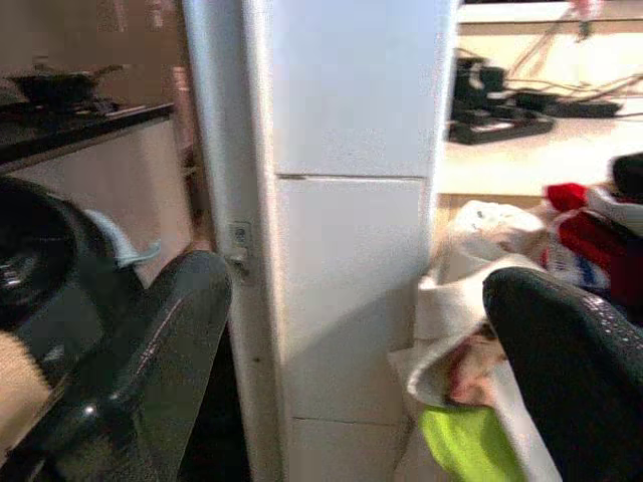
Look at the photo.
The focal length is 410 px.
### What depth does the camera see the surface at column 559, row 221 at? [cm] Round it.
Close to 33 cm.

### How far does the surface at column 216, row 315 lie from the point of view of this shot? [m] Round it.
About 0.09 m.

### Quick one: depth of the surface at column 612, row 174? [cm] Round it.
Maybe 35 cm.

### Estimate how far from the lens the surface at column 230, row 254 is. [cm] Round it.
About 36 cm.

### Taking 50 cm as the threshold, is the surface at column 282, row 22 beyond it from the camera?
No

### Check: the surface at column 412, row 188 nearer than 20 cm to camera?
No

